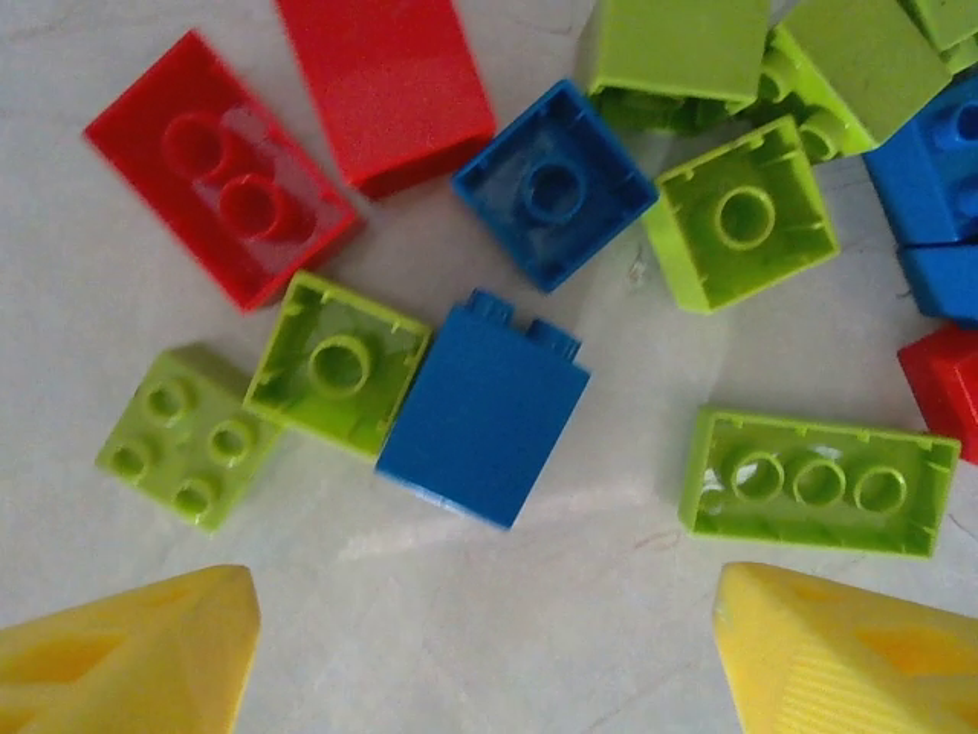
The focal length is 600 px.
Which lateral side of the fingertips, as seen in the photo, is the long green brick at x=818, y=482 on? right
Which horizontal direction does the lime green brick at x=338, y=363 take toward the long green brick at x=818, y=482 in this image, right or left? right
Moving the gripper 7 cm ahead, are its fingertips carried past the blue brick at x=482, y=404? Answer yes or no. yes
If the gripper moves 9 cm forward, will its fingertips undershoot the lime green brick at x=338, y=363? Answer yes or no. no
The long green brick at x=818, y=482 stays where it is. Does the blue brick at x=482, y=404 need to be moved left or right to reach it? right
Would 3.4 cm of travel straight ahead put the fingertips short of the long green brick at x=818, y=482? Answer yes or no. yes
